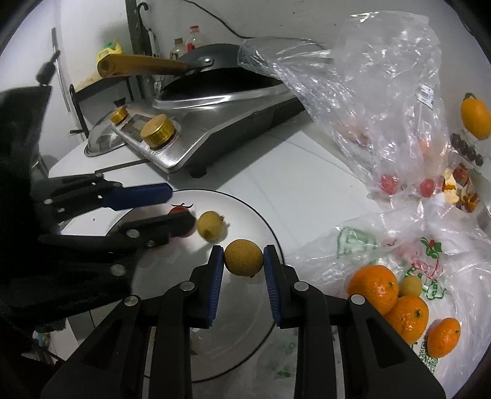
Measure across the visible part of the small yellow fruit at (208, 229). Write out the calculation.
True size ≈ 2.7 cm
Opposite edges: (204, 239), (217, 213)
Apparent size = √((217 - 204)² + (239 - 213)²) = 29 px
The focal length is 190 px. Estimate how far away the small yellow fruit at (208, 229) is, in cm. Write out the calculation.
Distance from the camera = focal length · true size / apparent size = 190 · 2.7 / 29 = 17.7 cm
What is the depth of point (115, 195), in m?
0.123
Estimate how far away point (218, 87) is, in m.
0.269
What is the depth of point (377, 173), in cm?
20.4
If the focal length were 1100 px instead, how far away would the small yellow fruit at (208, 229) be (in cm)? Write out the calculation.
Distance from the camera = focal length · true size / apparent size = 1100 · 2.7 / 29 = 102.4 cm
